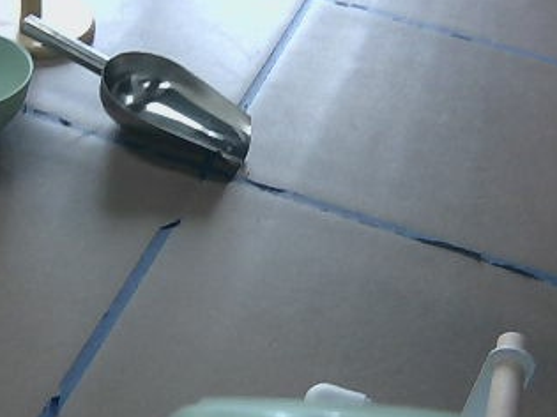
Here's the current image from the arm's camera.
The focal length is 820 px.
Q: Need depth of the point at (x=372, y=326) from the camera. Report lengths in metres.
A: Somewhere near 0.616 m.
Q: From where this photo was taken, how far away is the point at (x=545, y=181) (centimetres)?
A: 80.5 cm, roughly.
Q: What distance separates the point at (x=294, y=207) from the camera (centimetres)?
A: Roughly 70.8 cm from the viewpoint.
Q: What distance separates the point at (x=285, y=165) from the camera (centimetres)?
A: The depth is 75.4 cm.
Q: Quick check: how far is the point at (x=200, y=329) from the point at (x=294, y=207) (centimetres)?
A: Somewhere around 16.7 cm.
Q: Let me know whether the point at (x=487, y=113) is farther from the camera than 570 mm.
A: yes
